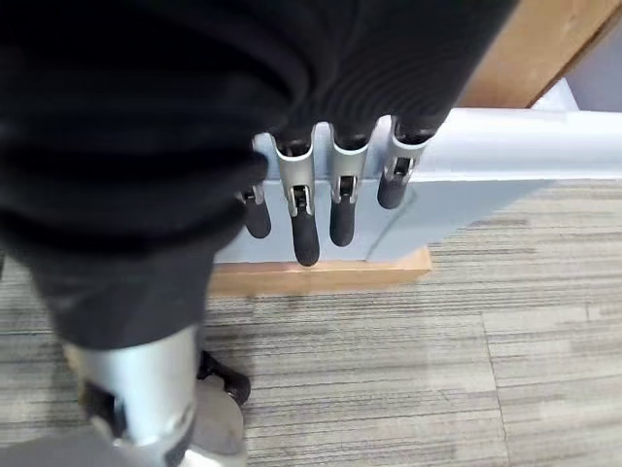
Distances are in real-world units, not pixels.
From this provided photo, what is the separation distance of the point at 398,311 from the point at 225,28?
0.59m

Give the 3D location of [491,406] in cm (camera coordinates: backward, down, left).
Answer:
(-55.8, 28.9, -35.7)

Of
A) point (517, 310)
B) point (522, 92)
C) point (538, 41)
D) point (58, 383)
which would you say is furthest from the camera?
point (517, 310)

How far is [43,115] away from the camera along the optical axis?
1.76 inches

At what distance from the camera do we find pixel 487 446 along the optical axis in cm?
54.2

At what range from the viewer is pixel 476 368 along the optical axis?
0.57m

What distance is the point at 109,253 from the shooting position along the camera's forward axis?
0.06 metres

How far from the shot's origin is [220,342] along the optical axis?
528mm

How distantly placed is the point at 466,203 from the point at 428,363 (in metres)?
0.43

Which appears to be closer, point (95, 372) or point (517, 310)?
point (95, 372)

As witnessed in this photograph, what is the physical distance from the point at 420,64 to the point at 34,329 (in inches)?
25.30

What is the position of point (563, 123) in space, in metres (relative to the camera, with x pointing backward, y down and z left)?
(-0.130, -0.054, -0.115)

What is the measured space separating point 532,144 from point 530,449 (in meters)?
0.67

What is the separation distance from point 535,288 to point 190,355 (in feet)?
2.41

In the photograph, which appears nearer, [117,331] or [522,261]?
[117,331]

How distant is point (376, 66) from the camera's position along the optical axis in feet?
0.24

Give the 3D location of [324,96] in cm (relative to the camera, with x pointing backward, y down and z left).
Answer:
(-7.8, -3.9, -0.7)

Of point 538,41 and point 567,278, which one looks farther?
point 567,278

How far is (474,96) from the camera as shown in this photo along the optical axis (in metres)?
0.14

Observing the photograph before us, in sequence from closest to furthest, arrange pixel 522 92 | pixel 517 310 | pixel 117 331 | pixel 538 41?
pixel 117 331 → pixel 538 41 → pixel 522 92 → pixel 517 310

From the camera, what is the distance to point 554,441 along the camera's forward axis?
0.55m

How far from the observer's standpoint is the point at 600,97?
0.13 meters

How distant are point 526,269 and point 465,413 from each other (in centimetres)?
31.4
